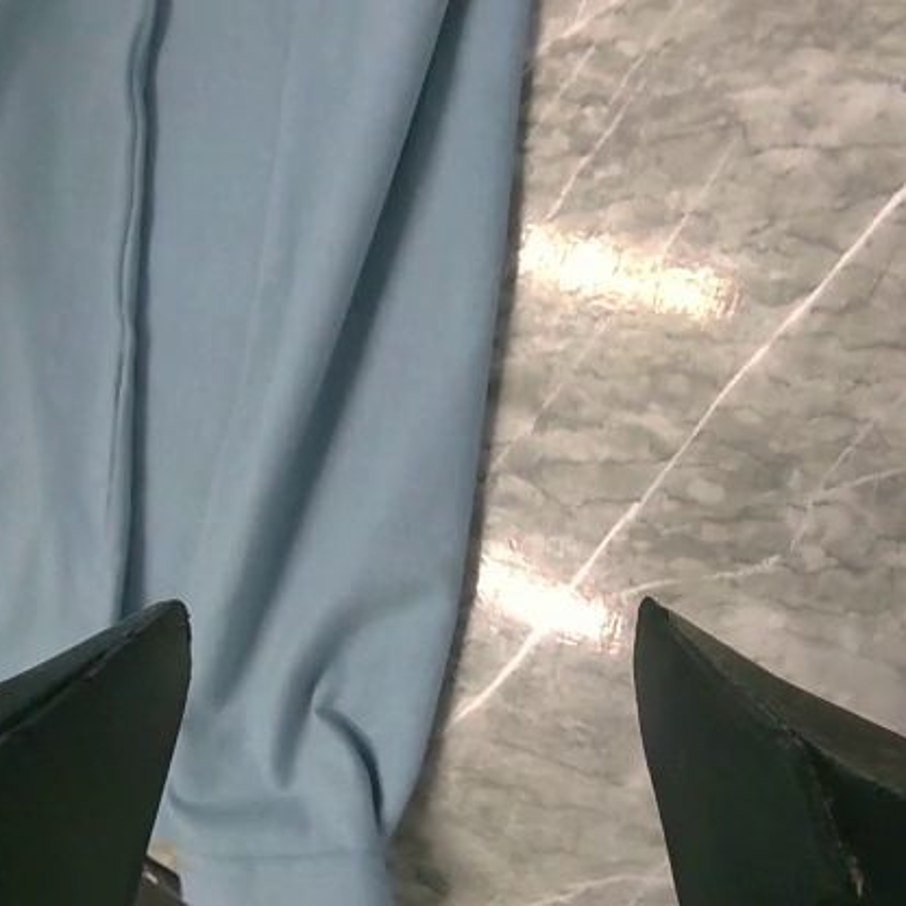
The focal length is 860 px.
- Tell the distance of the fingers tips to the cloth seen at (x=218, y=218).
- 20.6 centimetres
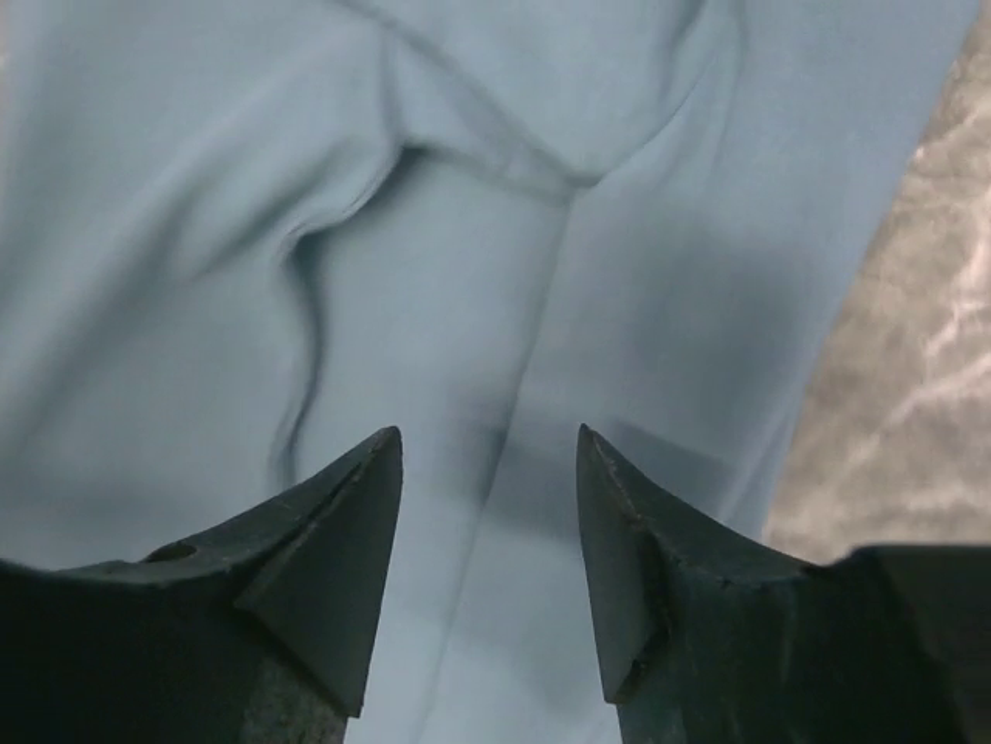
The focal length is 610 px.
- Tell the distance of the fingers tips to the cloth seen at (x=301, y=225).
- 7.8 centimetres
